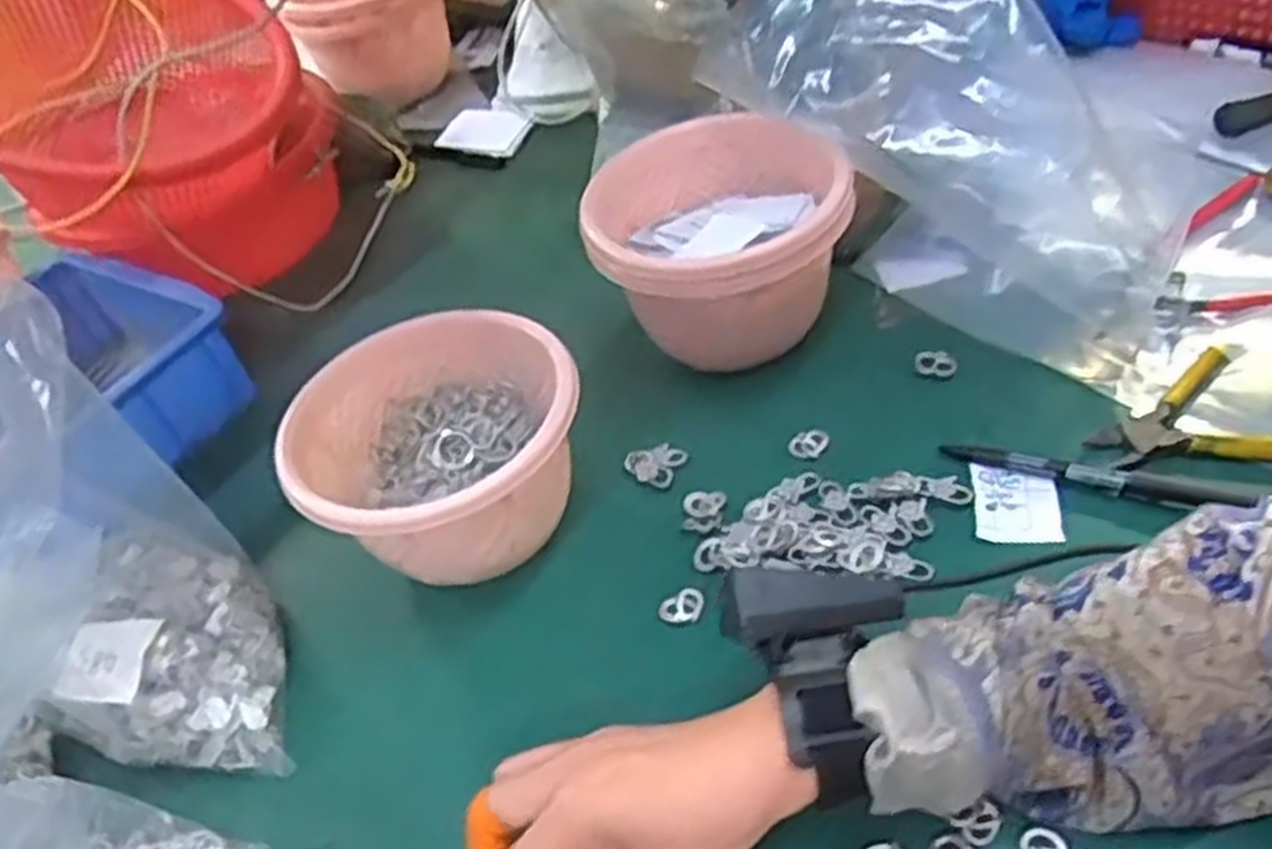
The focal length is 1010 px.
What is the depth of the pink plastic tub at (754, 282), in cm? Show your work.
Opposite edges: (578, 217), (853, 217)
Actual size ≈ 16.4 cm
Size in the image = 853 - 578 = 275 px
Depth = focal length * actual size / size in the image = 1010 * 16.4 / 275 = 60.2 cm
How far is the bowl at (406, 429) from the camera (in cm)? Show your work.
Opposite edges: (274, 454), (572, 454)
Actual size ≈ 15.6 cm
Size in the image = 572 - 274 = 298 px
Depth = focal length * actual size / size in the image = 1010 * 15.6 / 298 = 52.9 cm
